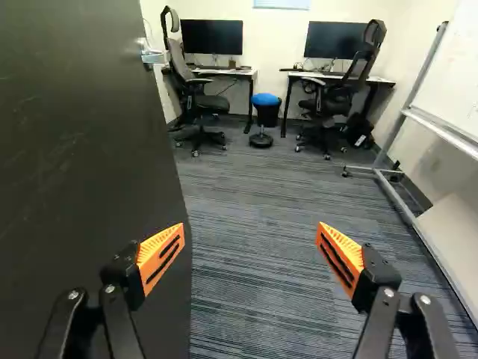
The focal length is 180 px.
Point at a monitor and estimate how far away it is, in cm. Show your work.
Location: (205, 37)
Opposite edges: (182, 36), (242, 37)
Span in pixels = √((242 − 182)² + (37 − 36)²) = 60 px
Real span ≈ 81.0 cm
Distance = focal length × real span / span in pixels = 180 × 81.0 / 60 = 243.0 cm
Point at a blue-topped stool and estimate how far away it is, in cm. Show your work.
Location: (266, 104)
Opposite edges: (264, 147), (266, 93)
Span in pixels = √((266 − 264)² + (147 − 93)²) = 54 px
Real span ≈ 63.0 cm
Distance = focal length × real span / span in pixels = 180 × 63.0 / 54 = 210.0 cm
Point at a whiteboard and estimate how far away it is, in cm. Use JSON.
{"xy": [447, 95], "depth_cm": 107.2}
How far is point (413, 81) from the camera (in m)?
1.79
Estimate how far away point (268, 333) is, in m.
0.82
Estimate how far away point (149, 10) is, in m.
2.00
